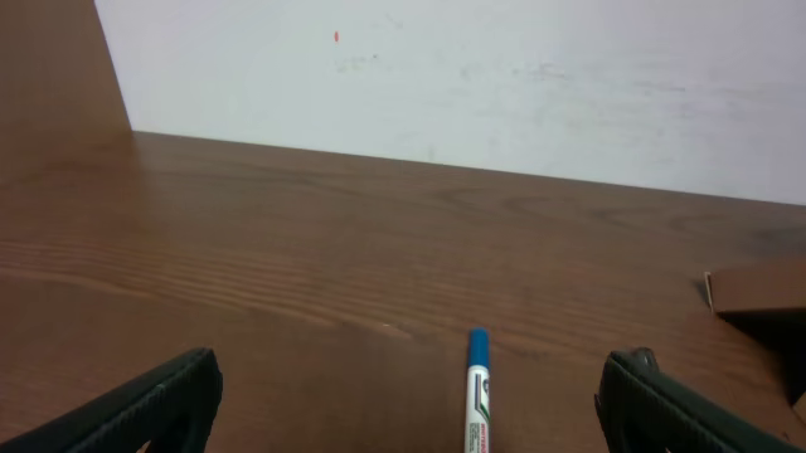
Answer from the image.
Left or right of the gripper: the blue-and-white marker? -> My answer: right.
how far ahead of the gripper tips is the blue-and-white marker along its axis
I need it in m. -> 0.10 m more.
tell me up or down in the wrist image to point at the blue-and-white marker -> Looks like down.
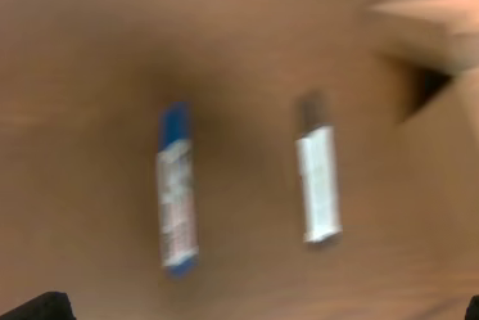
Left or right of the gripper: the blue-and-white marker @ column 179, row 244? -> My answer: left.
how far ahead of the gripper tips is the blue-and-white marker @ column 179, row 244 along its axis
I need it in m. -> 0.20 m more.
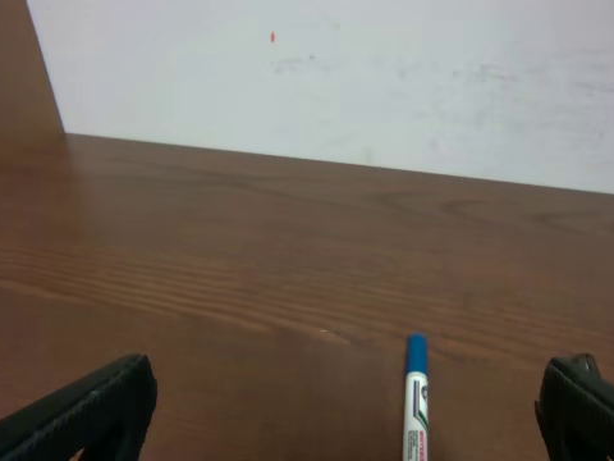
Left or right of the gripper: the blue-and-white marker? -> My answer: right.
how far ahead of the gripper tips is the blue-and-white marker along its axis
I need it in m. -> 0.10 m more.
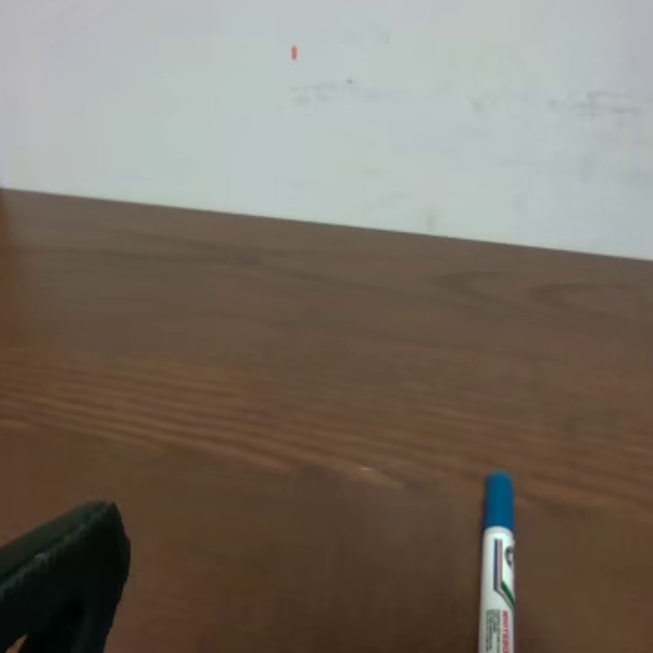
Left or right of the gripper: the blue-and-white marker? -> My answer: right.
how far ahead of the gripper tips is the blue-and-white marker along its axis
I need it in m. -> 0.10 m more.
